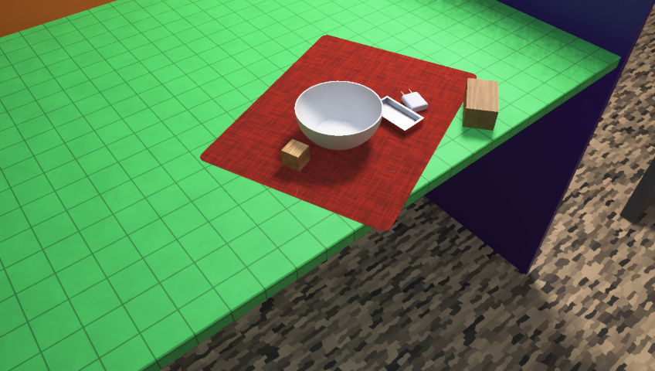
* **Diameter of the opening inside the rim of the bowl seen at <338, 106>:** 158 mm
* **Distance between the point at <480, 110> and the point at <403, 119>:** 147 mm
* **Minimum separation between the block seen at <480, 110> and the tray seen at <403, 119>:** 75 mm
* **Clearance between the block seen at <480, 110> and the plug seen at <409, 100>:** 70 mm
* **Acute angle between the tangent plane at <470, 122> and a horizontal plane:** 90°
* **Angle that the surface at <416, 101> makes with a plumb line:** 89°
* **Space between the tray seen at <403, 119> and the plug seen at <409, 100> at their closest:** 8 mm
